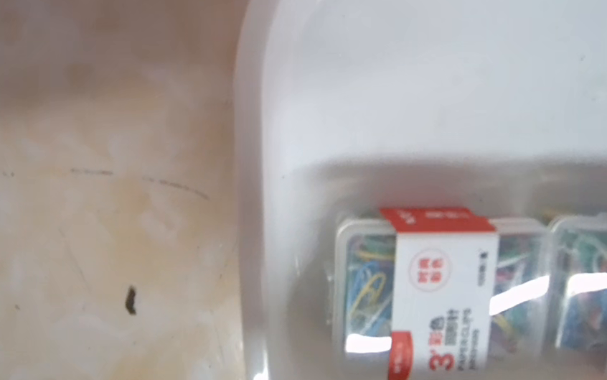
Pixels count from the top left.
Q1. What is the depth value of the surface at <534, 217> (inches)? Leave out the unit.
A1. 7

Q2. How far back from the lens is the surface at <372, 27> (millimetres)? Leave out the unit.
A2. 156

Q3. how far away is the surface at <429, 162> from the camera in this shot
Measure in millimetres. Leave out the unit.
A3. 172

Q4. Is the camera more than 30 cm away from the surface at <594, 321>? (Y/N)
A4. N

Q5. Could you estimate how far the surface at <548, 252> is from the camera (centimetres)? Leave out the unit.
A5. 17

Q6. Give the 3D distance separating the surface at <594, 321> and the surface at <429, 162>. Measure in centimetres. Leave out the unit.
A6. 7

